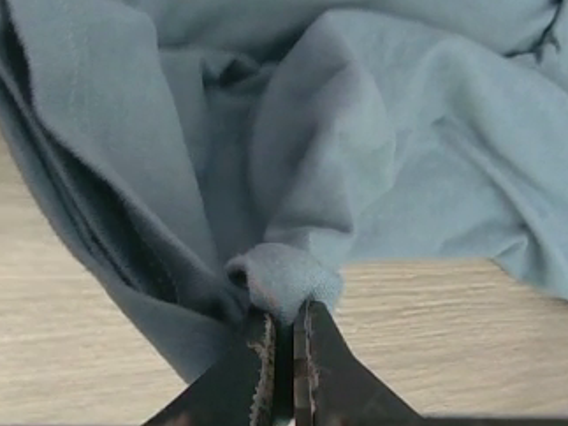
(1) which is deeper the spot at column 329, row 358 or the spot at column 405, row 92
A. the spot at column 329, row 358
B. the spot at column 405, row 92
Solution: B
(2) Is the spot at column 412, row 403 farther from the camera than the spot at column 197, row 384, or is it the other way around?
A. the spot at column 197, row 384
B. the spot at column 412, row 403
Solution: B
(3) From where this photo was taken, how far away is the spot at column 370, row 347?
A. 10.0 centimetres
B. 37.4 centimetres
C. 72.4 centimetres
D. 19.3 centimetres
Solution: B
